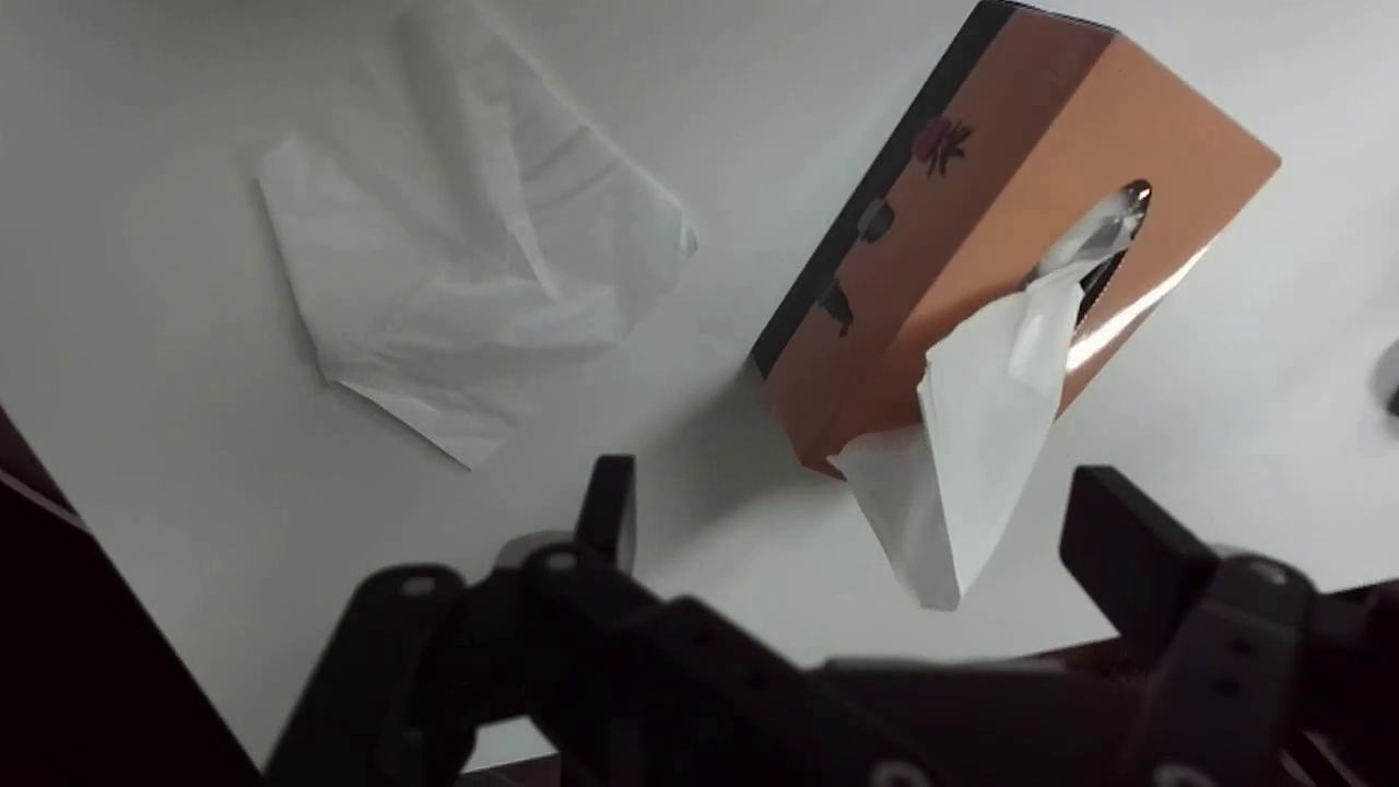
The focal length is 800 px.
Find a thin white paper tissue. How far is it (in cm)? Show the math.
Position in the image: (458, 284)
Opposite edges: (318, 363), (580, 107)
Apparent size = sqrt((580 - 318)^2 + (363 - 107)^2) = 366 px
Actual size: about 21.2 cm
Distance from the camera = focal length * actual size / apparent size = 800 * 21.2 / 366 = 46.3 cm
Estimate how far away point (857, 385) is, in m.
0.390
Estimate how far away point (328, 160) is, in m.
0.413
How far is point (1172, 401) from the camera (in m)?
0.600
